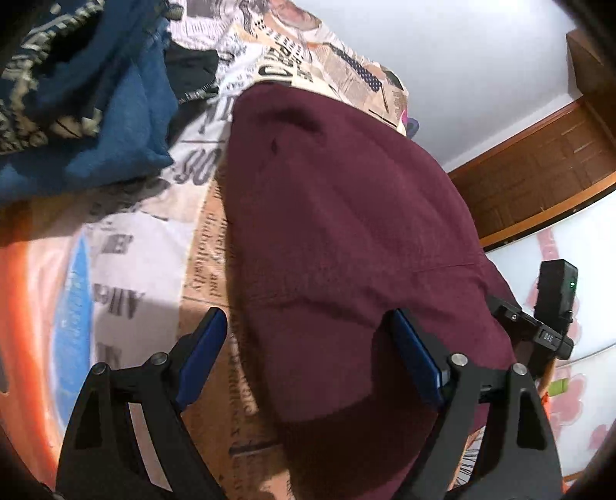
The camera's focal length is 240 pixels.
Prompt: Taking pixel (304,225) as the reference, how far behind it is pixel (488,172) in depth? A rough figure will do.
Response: About 1.34 m

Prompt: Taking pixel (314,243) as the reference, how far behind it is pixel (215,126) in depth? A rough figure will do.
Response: About 0.06 m

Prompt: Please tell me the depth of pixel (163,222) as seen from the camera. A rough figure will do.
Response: About 0.13 m

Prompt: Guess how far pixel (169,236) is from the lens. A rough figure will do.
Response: About 0.13 m

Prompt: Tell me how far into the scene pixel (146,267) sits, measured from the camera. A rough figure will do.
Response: About 0.12 m

